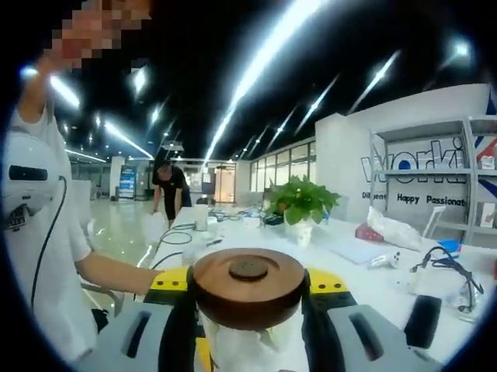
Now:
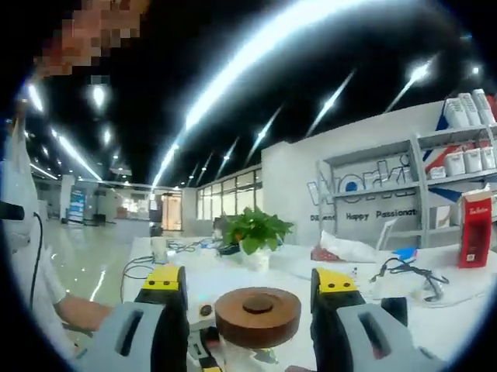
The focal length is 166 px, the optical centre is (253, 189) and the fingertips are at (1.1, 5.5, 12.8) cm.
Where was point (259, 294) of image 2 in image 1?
[252, 256]
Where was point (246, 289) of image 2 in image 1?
[240, 249]
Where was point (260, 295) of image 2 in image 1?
[253, 257]
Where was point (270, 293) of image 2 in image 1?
[268, 255]
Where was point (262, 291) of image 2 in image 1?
[257, 253]
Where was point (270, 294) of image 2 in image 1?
[266, 256]
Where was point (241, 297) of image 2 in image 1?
[228, 258]
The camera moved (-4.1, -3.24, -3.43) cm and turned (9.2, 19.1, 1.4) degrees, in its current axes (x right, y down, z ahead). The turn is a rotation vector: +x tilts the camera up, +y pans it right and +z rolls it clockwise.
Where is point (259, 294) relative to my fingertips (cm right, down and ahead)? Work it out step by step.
Same point in image 1: (252, 256)
Lens distortion: significant, but it mostly cancels in the depth
Without the rotation = (252, 256) rotated by (-9.2, -19.1, -1.4) degrees = (194, 296)
Disparity in x = 194 - 259 = -65 px
Pixels from centre = 194 - 253 = -59 px
Depth = (focal length × move right - pixels from centre × move ahead) / disparity = (166 × (-4.1) - (-59) × (-3.43)) / (-65) = (-680.6 - 202.37) / (-65) = -882.97 / (-65) = 13.6 cm
Right of the camera ≈ 0.6 cm
Down from the camera ≈ 10.1 cm
From the fingertips = (right, down, depth) - fingertips = (0.6, 10.1, 13.6) - (1.1, 5.5, 12.8) = (-0.5, 4.6, 0.8) cm
Between the fingers? no
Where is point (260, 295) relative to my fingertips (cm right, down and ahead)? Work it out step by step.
Same point in image 1: (253, 257)
Lens distortion: significant, but it mostly cancels in the depth
Without the rotation = (253, 257) rotated by (-9.2, -19.1, -1.4) degrees = (195, 297)
Disparity in x = 195 - 260 = -65 px
Pixels from centre = 195 - 253 = -58 px
Depth = (focal length × move right - pixels from centre × move ahead) / disparity = (166 × (-4.1) - (-58) × (-3.43)) / (-65) = (-680.6 - 198.94) / (-65) = -879.54 / (-65) = 13.5 cm
Right of the camera ≈ 0.6 cm
Down from the camera ≈ 10.1 cm
From the fingertips = (right, down, depth) - fingertips = (0.6, 10.1, 13.5) - (1.1, 5.5, 12.8) = (-0.5, 4.6, 0.7) cm
Between the fingers? no
